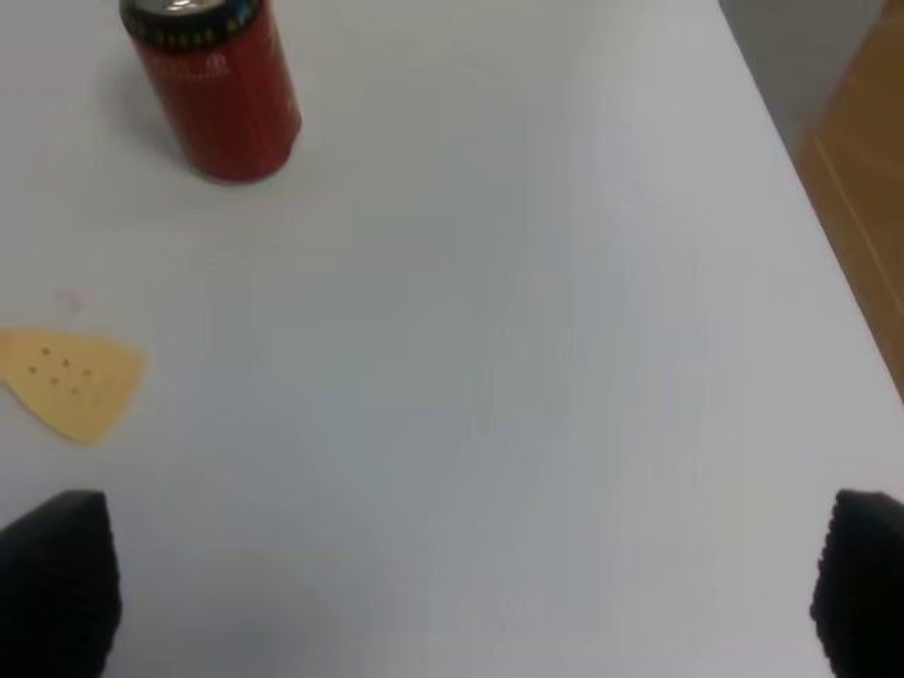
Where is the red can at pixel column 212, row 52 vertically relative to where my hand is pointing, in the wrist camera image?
0.043 metres up in the tool frame.
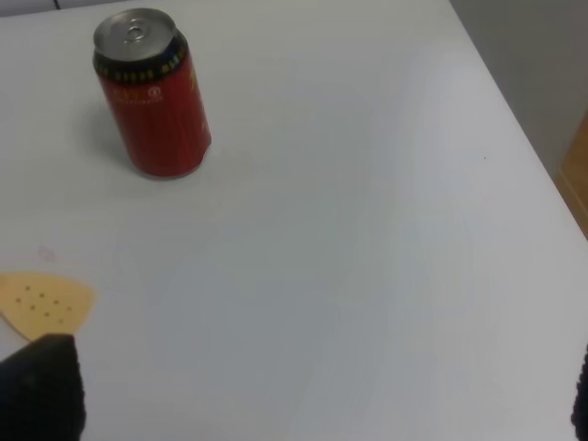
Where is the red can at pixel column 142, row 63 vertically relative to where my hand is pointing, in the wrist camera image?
0.019 metres up in the tool frame.
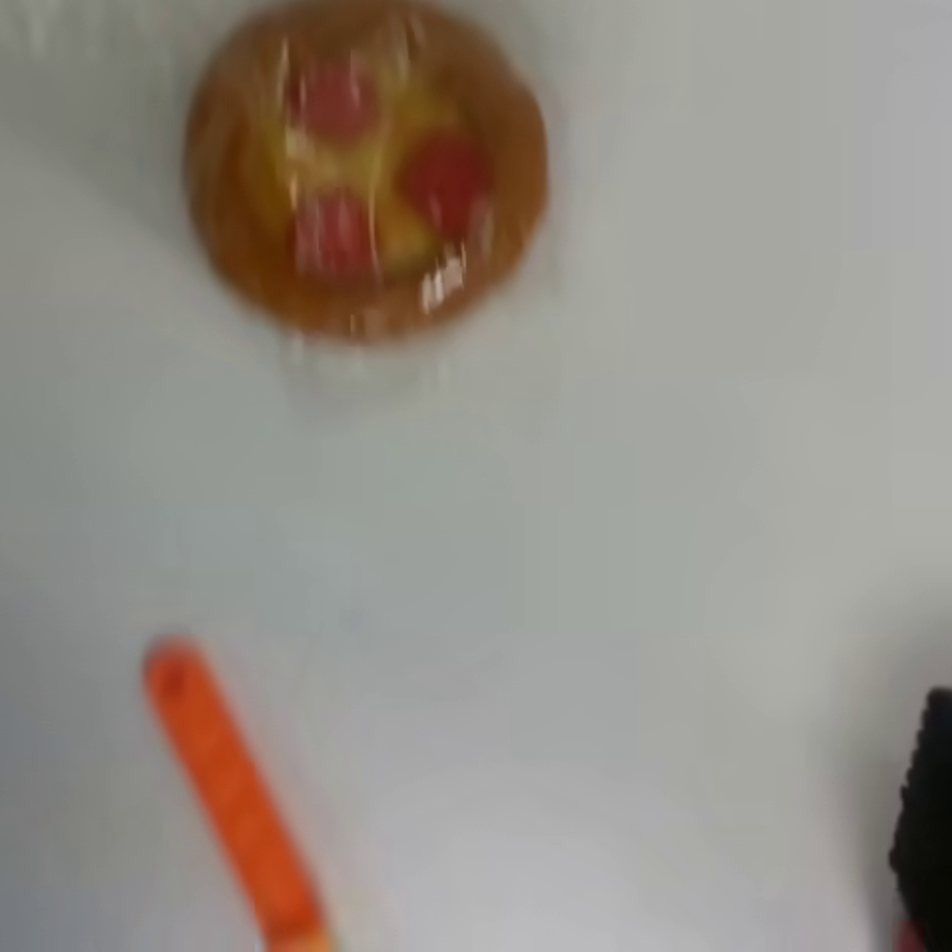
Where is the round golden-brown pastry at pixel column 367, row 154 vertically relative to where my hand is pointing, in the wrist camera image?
0.039 metres up in the tool frame.
